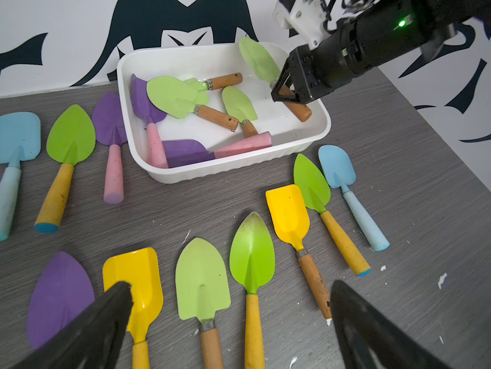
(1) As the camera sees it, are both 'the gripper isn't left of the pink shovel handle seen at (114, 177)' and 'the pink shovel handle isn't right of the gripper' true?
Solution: Yes
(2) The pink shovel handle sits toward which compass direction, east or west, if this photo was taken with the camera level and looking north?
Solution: West
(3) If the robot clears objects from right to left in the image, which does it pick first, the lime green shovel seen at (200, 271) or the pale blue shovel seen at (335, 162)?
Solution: The pale blue shovel
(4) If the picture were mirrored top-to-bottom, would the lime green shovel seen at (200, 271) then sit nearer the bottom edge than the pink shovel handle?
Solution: No
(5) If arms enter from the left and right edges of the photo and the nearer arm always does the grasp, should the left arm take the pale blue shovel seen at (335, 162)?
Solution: No
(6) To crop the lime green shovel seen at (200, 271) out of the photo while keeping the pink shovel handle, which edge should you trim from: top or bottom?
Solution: Bottom
